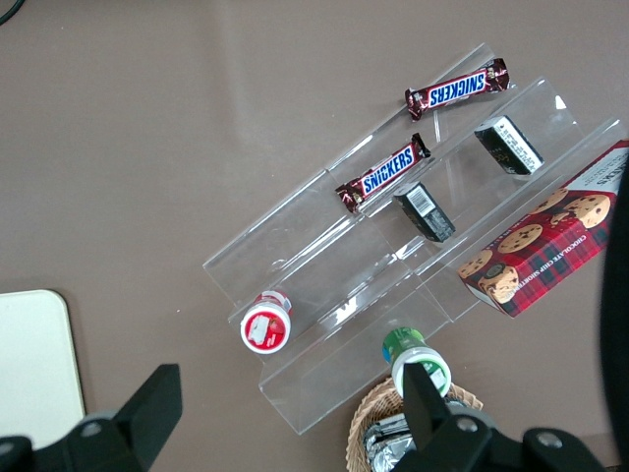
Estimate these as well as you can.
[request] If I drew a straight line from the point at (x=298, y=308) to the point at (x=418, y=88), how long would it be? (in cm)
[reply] 37.0 cm
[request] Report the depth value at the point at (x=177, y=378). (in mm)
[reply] 137 mm
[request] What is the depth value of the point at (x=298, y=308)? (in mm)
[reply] 592 mm
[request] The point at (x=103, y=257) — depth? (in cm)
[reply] 58.0 cm
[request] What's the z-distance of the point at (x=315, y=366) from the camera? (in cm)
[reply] 50.4 cm
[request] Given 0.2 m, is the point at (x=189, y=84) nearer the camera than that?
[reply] nope
